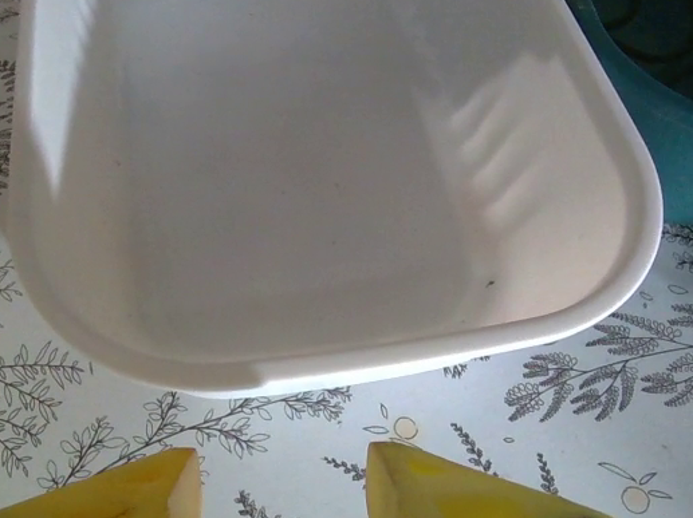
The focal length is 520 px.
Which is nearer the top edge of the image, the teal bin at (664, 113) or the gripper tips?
The teal bin at (664, 113)
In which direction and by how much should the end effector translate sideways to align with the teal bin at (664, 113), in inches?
4.3 in right
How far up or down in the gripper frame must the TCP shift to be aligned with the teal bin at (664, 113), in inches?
2.0 in up
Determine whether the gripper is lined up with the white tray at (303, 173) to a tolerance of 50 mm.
Yes
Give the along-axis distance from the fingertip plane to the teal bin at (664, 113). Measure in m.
0.085 m
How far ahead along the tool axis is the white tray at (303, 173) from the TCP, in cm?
13.5 cm
